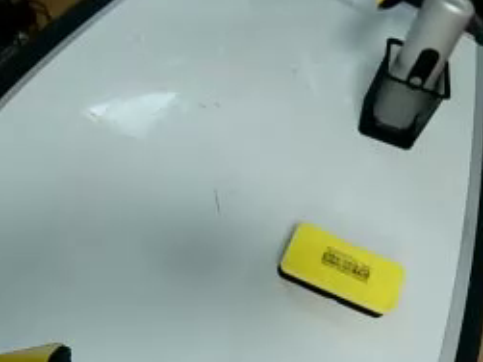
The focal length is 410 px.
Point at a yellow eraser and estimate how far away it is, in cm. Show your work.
Location: (339, 270)
Opposite edges: (286, 246), (397, 296)
Size in the image = sqrt((397 - 286)**2 + (296 - 246)**2) = 122 px
True size ~ 10.9 cm
Depth = focal length * true size / size in the image = 410 * 10.9 / 122 = 36.6 cm
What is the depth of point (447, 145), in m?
0.507
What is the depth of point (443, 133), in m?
0.519
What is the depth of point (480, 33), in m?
0.711
